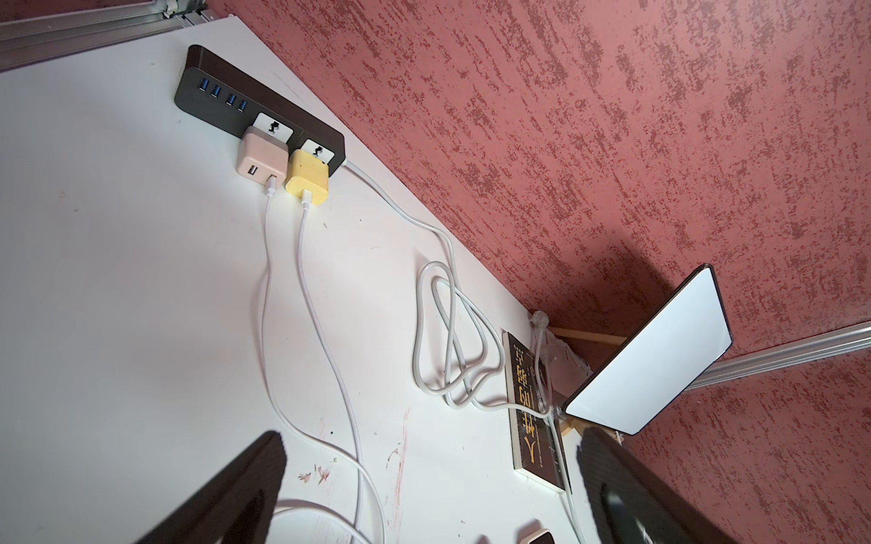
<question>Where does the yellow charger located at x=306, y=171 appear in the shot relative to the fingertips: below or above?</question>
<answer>above</answer>
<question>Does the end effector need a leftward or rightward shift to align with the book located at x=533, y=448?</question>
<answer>right</answer>
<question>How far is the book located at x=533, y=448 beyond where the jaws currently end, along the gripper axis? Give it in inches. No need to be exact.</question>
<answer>9 inches</answer>
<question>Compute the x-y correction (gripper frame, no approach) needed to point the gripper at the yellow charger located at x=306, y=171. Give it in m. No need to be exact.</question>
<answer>left 0.14 metres, up 0.03 metres</answer>
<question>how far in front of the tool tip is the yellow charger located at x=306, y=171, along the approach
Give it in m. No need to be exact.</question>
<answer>0.28 metres</answer>
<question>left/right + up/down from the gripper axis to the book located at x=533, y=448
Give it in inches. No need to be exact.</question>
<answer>right 6 inches, down 13 inches</answer>
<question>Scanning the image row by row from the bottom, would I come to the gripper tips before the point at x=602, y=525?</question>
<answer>no</answer>
